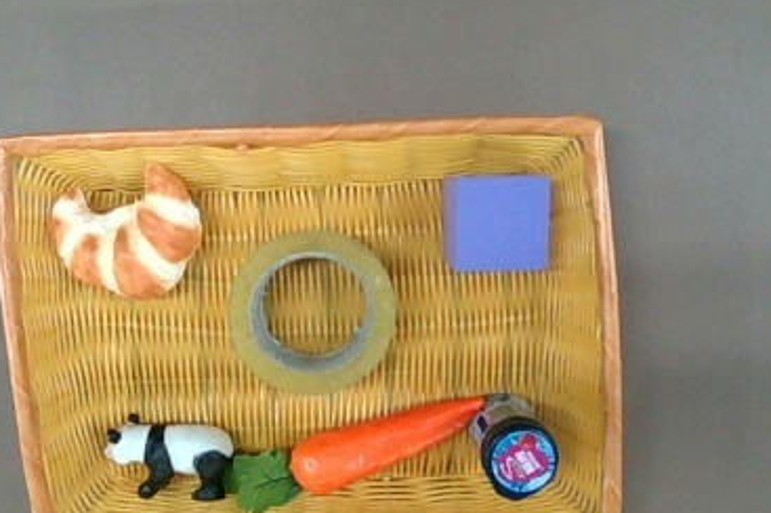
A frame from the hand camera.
Trimming the image from the bottom edge upward, which of the tape or the block located at (496,213) stays visible longer? Answer: the block
If you reflected this image in a mirror held along its side edge, would the reflection show the croissant to the left or right of the tape? Answer: right
If a zoomed-in crop is centered on the tape and I want it on the croissant instead, which way do I slide the crop, right or left? Answer: left
To fill a windowsill from end to end, which would you need a smaller number of, the tape or the basket located at (95,358)? Answer: the basket
